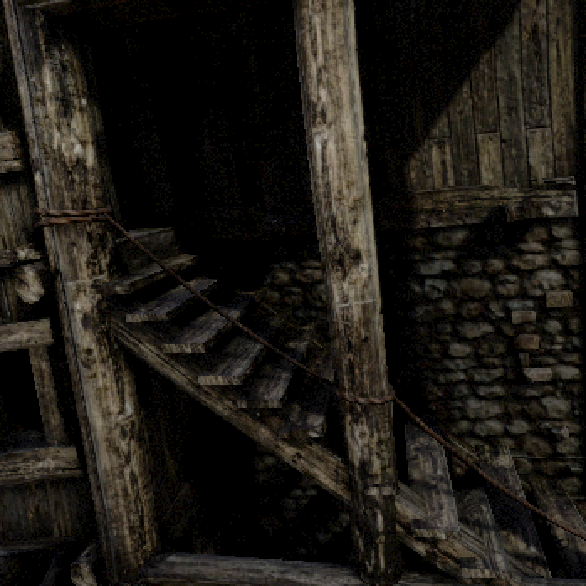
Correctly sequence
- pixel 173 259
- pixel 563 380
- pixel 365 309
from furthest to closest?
pixel 563 380
pixel 173 259
pixel 365 309

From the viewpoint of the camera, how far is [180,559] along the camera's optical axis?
4846 millimetres

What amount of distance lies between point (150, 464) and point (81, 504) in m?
0.78

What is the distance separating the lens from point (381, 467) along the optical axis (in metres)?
4.24

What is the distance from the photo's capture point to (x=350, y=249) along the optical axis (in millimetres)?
3952

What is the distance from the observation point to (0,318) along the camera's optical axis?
489 cm

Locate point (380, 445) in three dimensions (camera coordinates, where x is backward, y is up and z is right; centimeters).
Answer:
(-422, -121, 68)

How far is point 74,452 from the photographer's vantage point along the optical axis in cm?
493

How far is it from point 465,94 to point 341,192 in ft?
8.66

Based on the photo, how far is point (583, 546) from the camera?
520cm

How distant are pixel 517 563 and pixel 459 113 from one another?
14.2ft

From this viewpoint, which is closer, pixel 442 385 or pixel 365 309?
pixel 365 309

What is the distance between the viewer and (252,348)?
4.98 metres

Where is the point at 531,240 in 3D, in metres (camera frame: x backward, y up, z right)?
(-5.86, 0.54, 2.55)

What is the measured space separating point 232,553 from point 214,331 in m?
4.18

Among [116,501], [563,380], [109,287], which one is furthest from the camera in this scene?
[563,380]

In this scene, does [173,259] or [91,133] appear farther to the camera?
[173,259]

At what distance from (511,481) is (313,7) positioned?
5.01 metres

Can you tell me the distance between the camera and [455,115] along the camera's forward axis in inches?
225

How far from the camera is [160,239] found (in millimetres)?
5660

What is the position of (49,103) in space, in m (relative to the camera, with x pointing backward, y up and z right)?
(-4.14, 1.45, -1.88)

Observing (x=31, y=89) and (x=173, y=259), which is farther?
(x=173, y=259)

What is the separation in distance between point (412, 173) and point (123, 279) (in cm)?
327
